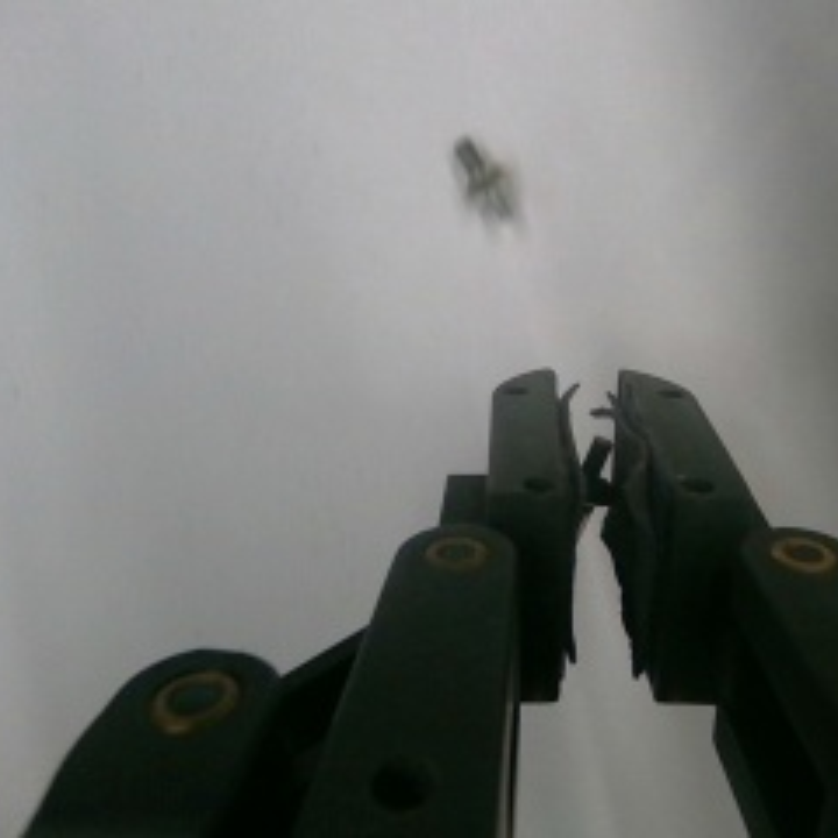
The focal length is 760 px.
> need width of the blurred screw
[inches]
The blurred screw: about 0.4 inches.
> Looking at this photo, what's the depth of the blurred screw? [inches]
Looks like 5.5 inches.
